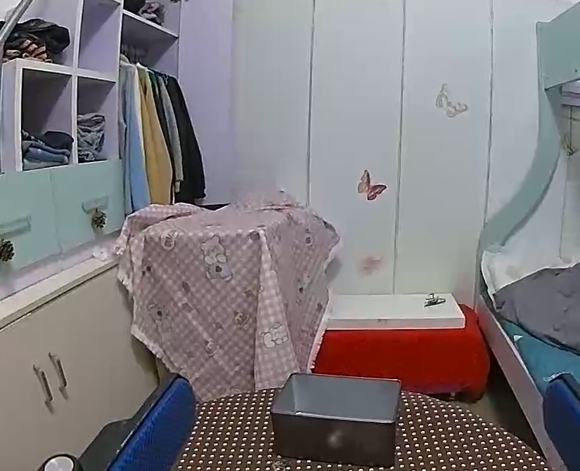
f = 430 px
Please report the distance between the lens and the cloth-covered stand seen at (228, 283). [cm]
126

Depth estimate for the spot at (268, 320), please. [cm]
120

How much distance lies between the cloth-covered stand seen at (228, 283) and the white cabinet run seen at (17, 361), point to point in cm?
65

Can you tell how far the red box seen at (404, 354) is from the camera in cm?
161

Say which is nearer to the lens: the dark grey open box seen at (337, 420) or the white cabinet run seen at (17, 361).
dark grey open box

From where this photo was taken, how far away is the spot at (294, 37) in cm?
179

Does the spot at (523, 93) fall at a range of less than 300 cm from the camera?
yes

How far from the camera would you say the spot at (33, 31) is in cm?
97

